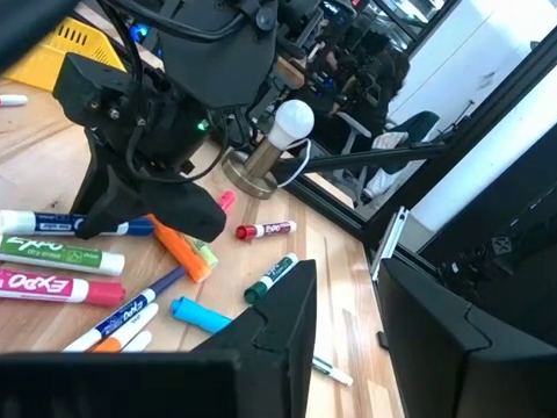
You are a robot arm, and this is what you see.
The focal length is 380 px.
Is the blue-and-white marker located at (19, 222) within the 60 centimeters mark from the gripper's fingertips when measured in a straight line?
A. No
B. Yes
B.
in this photo, which way does the blue-and-white marker located at (19, 222) have to slide to end up at the orange marker located at (173, 242): right or left?
A. right
B. left
A.
Would going 10 centimeters forward leave the gripper's fingertips short of the orange marker located at (173, 242)?
A. No
B. Yes
B.
